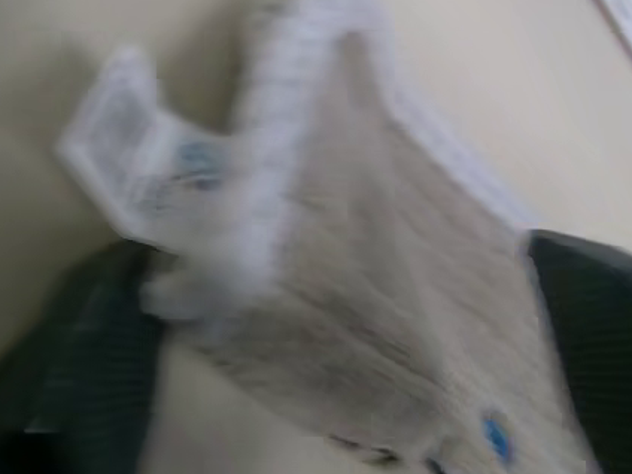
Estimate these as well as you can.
**Question:** Give me the range from the camera to point <306, 365>. In millimeters, please.
**Answer:** approx. 91 mm

**Question:** What's the depth to point <243, 322> in millimeters?
**Answer:** approx. 86 mm

**Question:** Tell me how far into the scene point <228, 343> sits, measured from the camera. In millimeters, please.
**Answer:** approx. 86 mm

**Question:** At what distance from the camera does point <260, 370> appear in millimeters?
**Answer:** approx. 89 mm

**Question:** point <85, 176> further than 35 mm from cam
(Y/N)
**Answer:** Y

**Question:** Say the depth of point <136, 236>. In millimeters, please.
**Answer:** approx. 84 mm

**Question:** What distance separates point <215, 443> from the camera in millimeters?
**Answer:** approx. 86 mm

